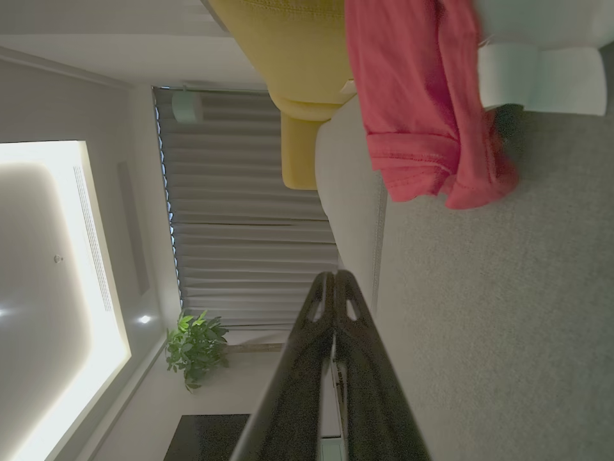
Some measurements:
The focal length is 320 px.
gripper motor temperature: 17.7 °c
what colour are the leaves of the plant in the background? the leaves are green.
Let me know the depth of the red garment at [426, 109]. No need to be exact. About 0.2 metres.
Which one is closer up, the spot at [543, 77] or the point at [239, 313]? The spot at [543, 77].
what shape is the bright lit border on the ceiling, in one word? rectangular
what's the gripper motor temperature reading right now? 17.7 °c
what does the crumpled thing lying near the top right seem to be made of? soft cloth
